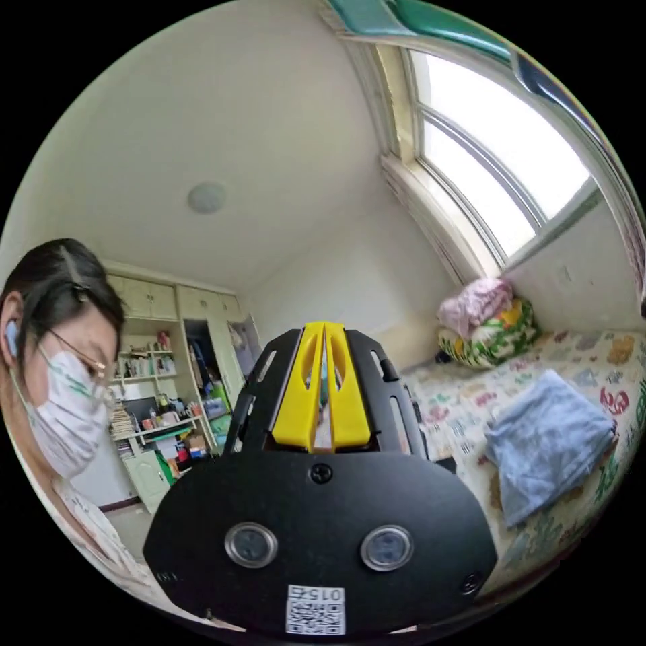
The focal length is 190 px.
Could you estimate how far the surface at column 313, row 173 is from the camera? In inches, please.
I'd estimate 105.0 in.

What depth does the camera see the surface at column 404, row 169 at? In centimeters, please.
The surface at column 404, row 169 sits about 217.2 cm away.

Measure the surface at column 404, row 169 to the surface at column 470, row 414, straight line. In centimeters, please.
The distance is about 328.0 cm.

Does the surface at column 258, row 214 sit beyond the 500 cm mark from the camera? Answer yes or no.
No

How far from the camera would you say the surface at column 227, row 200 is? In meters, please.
About 2.593 m.

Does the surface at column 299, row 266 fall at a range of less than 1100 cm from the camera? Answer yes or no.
Yes

